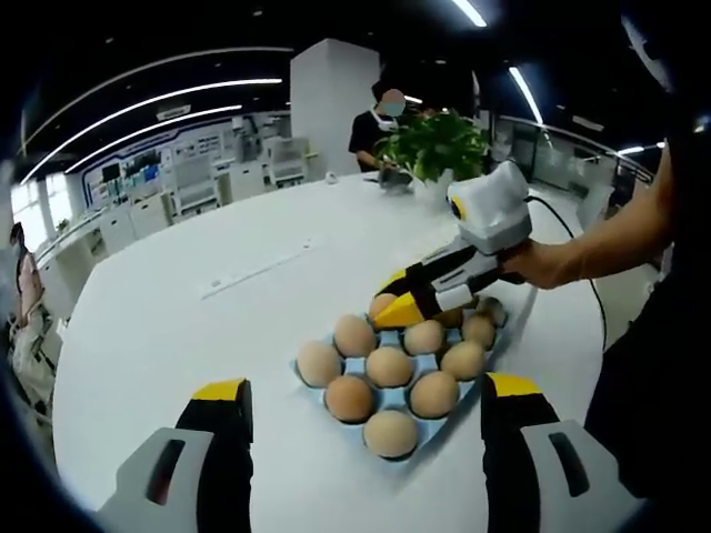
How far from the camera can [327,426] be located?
0.185 m

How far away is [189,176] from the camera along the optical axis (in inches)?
66.25

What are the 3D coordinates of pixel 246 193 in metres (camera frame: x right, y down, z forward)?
(-1.239, -0.814, 2.192)

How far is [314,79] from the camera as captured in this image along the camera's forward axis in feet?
8.230

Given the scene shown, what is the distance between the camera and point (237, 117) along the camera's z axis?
4.701 metres

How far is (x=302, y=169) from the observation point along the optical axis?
2.575m

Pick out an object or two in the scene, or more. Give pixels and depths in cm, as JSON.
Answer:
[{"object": "potted plant", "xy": [434, 142], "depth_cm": 61.9}, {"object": "brown egg", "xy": [381, 302], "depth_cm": 25.3}, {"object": "blue egg tray", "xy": [354, 366], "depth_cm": 20.6}, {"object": "power strip", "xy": [257, 267], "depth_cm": 42.1}, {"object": "round white table", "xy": [167, 321], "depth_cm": 28.3}]

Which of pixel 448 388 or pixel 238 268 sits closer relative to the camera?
pixel 448 388

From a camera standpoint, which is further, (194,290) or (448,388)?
(194,290)

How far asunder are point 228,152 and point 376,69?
466.3cm

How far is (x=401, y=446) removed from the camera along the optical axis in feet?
0.446

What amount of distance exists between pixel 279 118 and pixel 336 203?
6.318 m

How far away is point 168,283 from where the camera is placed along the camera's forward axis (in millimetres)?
370

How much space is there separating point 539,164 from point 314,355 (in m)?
6.988

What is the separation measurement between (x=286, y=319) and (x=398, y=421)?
0.213 metres

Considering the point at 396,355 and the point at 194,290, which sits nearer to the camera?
the point at 396,355

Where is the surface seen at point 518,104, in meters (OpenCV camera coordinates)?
(4.005, -4.275, 3.941)

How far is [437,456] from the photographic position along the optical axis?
0.505 ft
